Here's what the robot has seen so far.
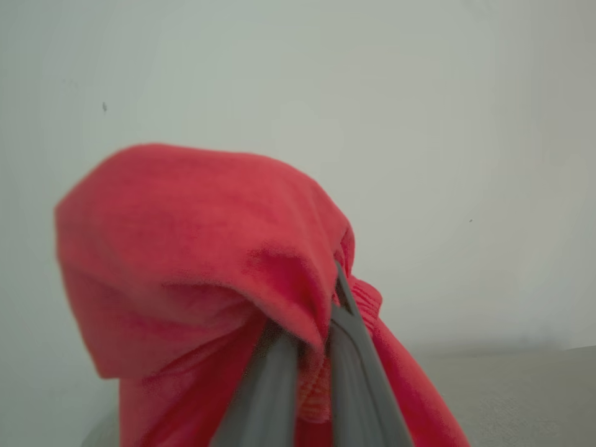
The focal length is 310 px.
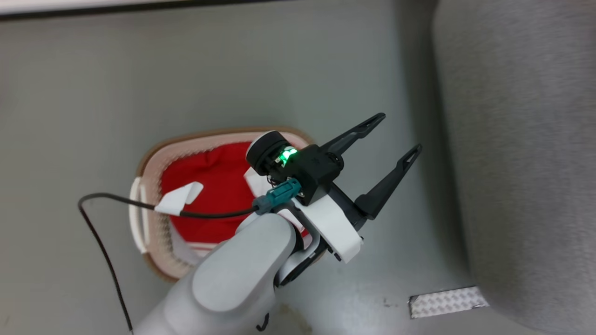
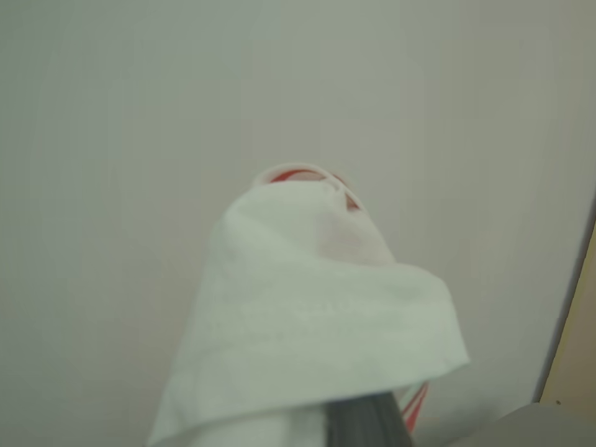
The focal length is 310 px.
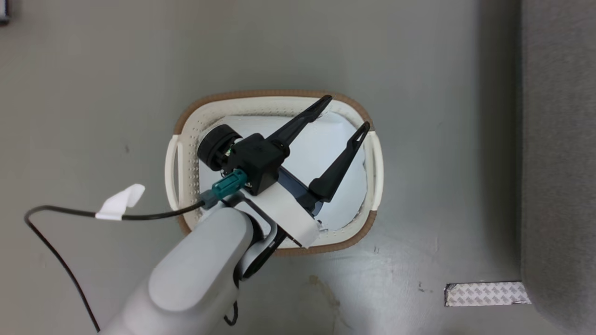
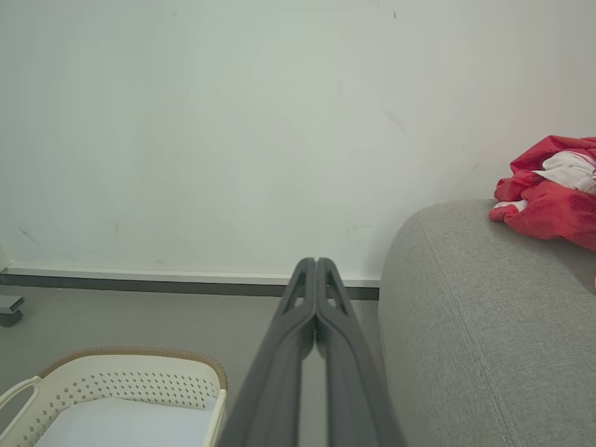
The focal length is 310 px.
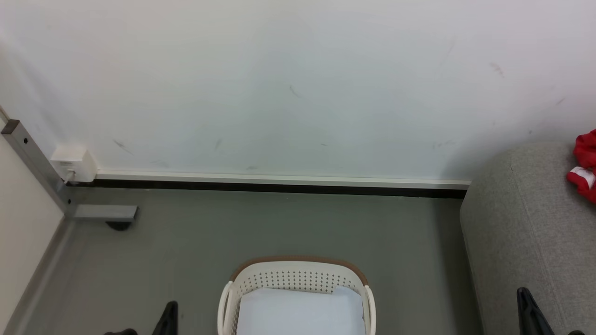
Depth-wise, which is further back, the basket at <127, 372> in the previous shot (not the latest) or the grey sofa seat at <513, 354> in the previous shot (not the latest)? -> basket
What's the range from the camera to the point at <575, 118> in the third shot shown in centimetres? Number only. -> 56.0
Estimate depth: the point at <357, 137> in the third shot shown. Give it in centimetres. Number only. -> 35.6
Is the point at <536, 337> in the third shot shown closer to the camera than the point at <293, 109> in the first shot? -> No
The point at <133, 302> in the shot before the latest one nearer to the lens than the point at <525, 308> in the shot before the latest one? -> No
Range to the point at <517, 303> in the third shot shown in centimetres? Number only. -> 55.6
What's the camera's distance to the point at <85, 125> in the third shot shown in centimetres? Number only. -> 25.4
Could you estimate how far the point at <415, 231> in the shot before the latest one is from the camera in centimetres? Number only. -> 43.7
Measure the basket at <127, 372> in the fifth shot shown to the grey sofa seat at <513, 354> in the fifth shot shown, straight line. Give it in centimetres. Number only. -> 54.6
